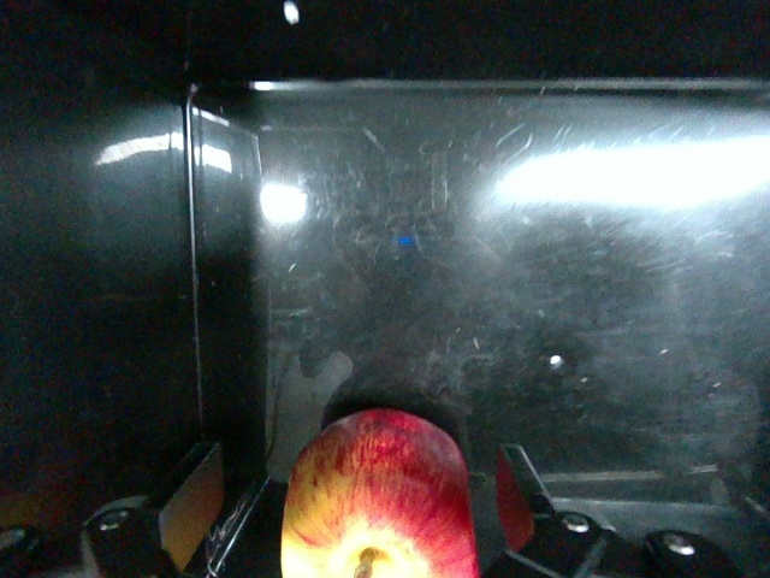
Query: What is the fingertip distance to the apple seen at (378, 506)?
Result: 1.3 inches
